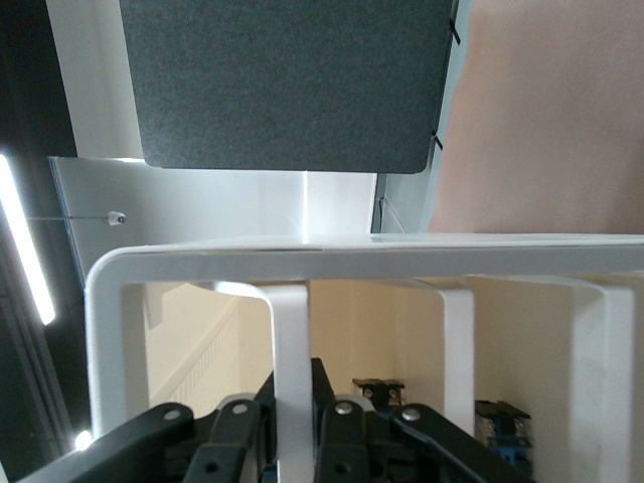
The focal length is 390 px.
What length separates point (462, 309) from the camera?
0.15 m

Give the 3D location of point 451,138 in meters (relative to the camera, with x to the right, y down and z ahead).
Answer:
(0.184, -0.157, 0.566)

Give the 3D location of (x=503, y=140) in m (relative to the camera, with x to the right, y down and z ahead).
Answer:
(0.195, -0.115, 0.425)

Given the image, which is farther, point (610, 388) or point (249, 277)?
point (610, 388)

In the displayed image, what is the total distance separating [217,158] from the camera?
2.60 metres

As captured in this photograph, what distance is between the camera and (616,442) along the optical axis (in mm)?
163

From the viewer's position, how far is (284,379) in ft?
0.43

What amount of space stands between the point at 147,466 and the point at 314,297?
21.9 cm

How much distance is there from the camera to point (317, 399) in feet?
0.42

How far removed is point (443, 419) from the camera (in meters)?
0.11

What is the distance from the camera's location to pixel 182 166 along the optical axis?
8.562 feet

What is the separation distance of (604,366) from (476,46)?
452 mm

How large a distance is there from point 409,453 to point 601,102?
1.005 ft

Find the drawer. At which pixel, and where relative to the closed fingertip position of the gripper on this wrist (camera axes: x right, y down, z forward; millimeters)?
[362,260], offset (24, -57, -19)

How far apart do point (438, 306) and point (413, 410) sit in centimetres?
6.0

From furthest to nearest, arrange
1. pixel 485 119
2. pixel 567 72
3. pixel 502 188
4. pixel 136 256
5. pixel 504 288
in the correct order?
pixel 485 119, pixel 502 188, pixel 567 72, pixel 504 288, pixel 136 256

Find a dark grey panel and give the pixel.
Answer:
(287, 81)

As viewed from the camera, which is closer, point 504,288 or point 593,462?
point 593,462

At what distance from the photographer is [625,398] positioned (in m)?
0.16
